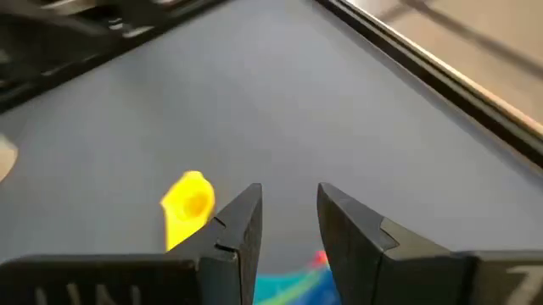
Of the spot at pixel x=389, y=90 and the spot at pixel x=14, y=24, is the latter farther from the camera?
No
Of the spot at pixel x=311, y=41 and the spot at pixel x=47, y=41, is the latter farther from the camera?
No
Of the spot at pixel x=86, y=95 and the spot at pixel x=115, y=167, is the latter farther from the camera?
No
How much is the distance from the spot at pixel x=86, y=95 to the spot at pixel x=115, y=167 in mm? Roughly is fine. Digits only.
200
